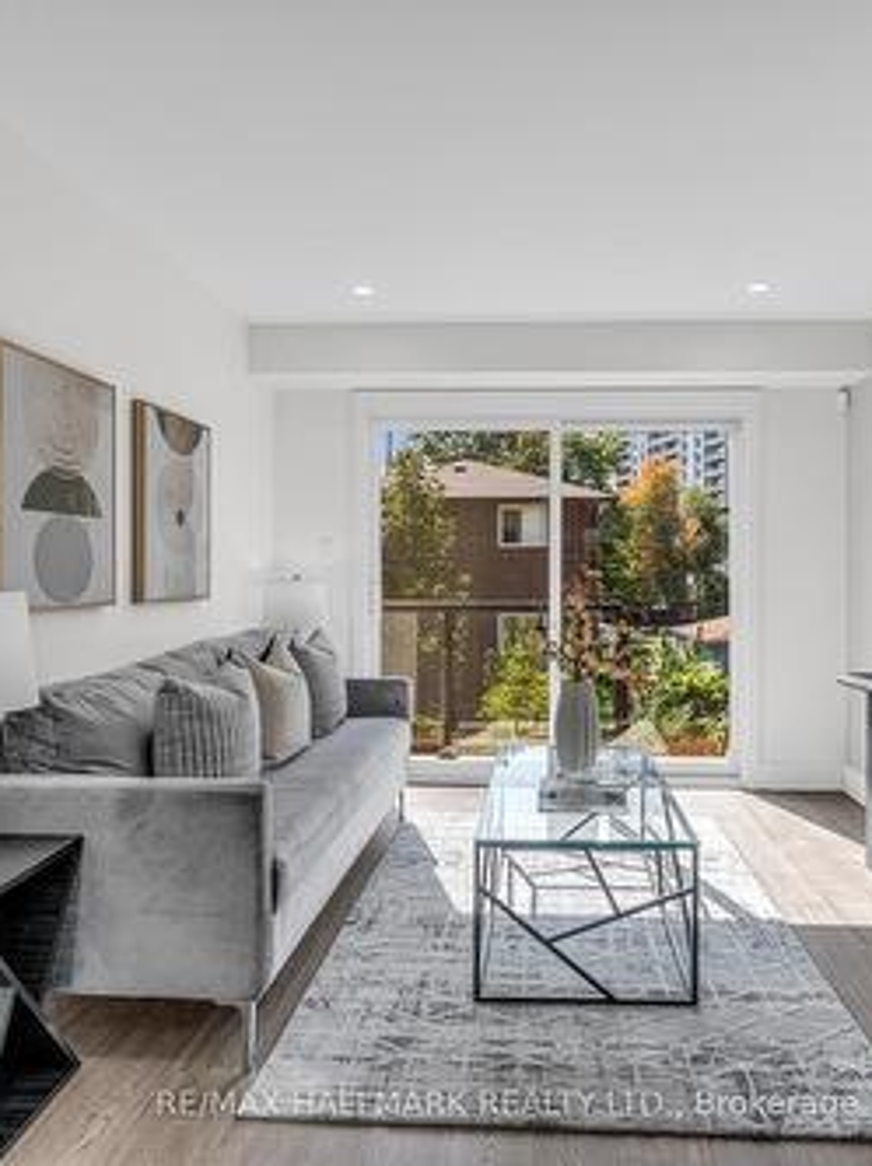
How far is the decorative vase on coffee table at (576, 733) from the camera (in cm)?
341.8
